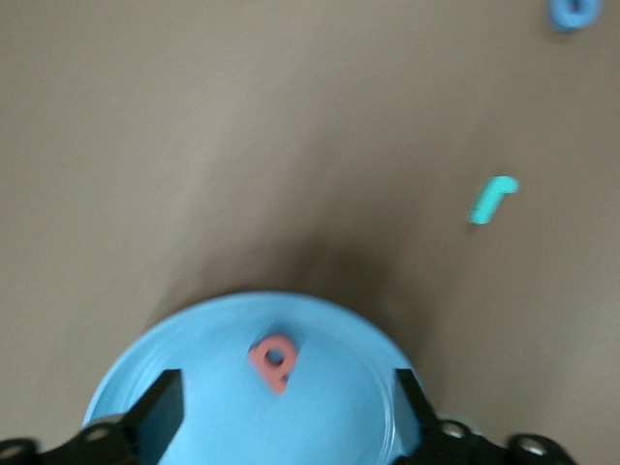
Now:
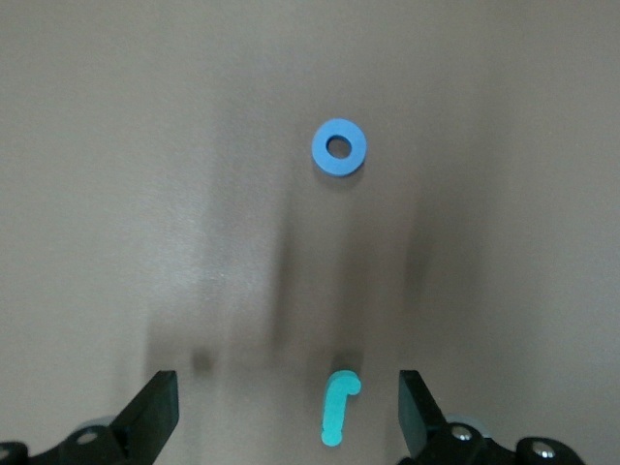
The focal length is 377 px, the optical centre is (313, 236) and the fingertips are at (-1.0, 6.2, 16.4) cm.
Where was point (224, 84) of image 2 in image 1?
out of view
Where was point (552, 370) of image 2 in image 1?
out of view
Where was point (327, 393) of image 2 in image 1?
[484, 188]
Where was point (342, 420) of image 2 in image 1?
[492, 208]
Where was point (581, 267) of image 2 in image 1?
out of view
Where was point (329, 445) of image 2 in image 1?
[474, 223]
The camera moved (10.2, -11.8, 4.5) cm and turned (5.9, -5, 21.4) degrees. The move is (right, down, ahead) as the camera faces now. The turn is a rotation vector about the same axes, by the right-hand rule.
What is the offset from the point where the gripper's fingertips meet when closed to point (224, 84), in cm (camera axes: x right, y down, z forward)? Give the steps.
Same point in image 1: out of view, so can't triangulate
Estimated depth ≈ 17.4 cm
Right of the camera = (x − centre x) × depth / focal length = (224 − 313) × 17.4 / 377 = -4.1 cm
Down from the camera = (y − centre y) × depth / focal length = (84 − 236) × 17.4 / 377 = -7.0 cm
From the fingertips = (right, down, depth) − fingertips = (-4.1, -7.0, 17.4) − (-1.0, 6.2, 16.4) = (-3.1, -13.2, 1.0) cm
Between the fingers? no
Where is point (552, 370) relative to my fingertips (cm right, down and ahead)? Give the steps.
Same point in image 1: out of view, so can't triangulate
Estimated depth ≈ 18.0 cm
Right of the camera ≈ 11.6 cm
Down from the camera ≈ 6.5 cm
From the fingertips = (right, down, depth) − fingertips = (11.6, 6.5, 18.0) − (-1.0, 6.2, 16.4) = (12.6, 0.3, 1.6) cm
Between the fingers? no
